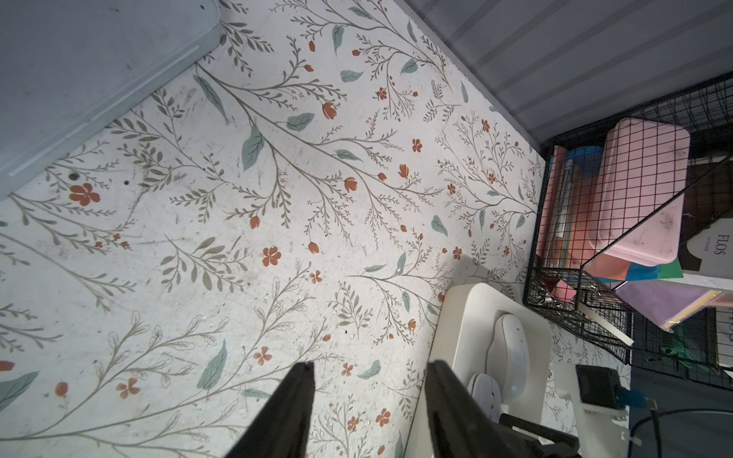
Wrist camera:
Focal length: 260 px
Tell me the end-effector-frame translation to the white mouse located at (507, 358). right by 18.3 centimeters / down by 20.2 centimeters / forward by 16.3 centimeters
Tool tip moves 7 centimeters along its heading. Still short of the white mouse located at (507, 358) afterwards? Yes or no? yes
